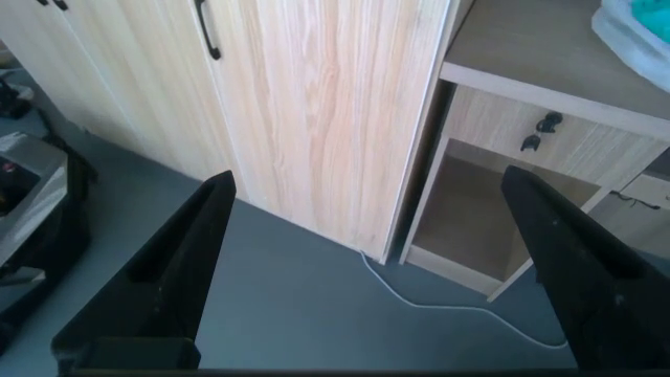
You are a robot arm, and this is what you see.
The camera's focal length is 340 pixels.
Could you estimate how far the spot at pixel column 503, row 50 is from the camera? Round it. The depth is 0.52 meters.
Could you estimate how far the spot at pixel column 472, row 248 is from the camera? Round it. The depth is 1.00 meters.
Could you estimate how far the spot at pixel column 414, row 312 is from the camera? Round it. The depth is 1.01 meters.
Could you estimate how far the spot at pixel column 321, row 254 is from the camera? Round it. The depth is 1.11 meters.
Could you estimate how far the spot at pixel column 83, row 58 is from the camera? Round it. The depth is 0.89 meters.
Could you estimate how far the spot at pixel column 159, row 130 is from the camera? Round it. The depth is 1.03 meters.
